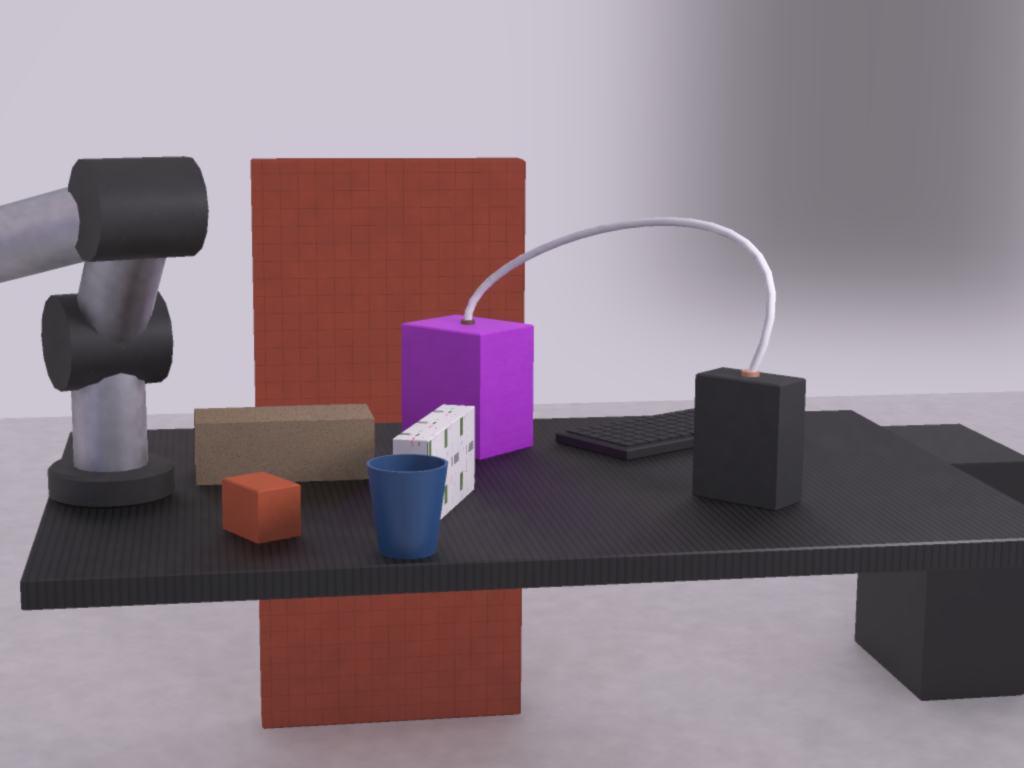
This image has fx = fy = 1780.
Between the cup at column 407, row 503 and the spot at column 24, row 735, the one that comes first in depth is the cup at column 407, row 503.
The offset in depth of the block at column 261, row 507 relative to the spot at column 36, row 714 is -173cm.
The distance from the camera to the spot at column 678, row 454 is 218cm.
